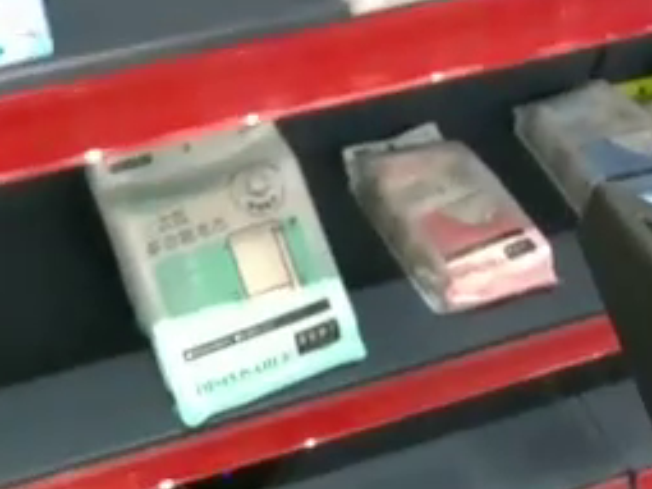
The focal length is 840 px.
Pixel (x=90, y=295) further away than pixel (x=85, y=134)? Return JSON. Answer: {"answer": true}
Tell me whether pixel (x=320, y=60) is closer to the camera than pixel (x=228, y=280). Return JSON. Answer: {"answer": true}
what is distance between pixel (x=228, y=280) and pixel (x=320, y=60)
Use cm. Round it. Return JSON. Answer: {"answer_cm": 33}
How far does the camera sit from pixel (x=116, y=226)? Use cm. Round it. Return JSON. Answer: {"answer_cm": 69}
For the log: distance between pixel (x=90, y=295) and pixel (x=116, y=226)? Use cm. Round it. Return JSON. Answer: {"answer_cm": 11}
